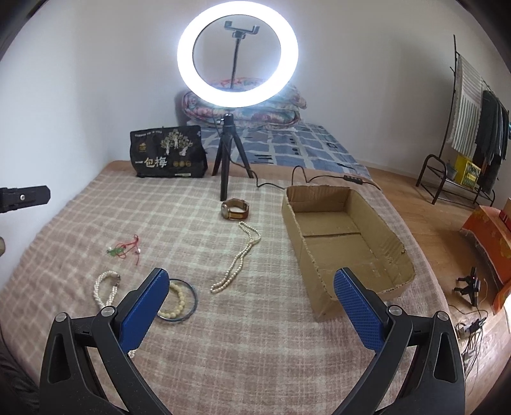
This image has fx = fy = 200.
The cardboard box at (334, 231) — depth, in centimetres? Round it.

37

Where along the depth axis is the wristwatch at (227, 205), counting from the camera, in centimetres? Round it.

43

What gripper opening do I need for the wristwatch at (227, 205), in centimetres? Round it.

6

If I'm looking through this camera, how far away is the black tripod at (229, 134), in centimetres? Round it.

44

I'm wondering how far the black package at (172, 152) is from the wristwatch at (227, 205). In centimetres, please. Round it.

24

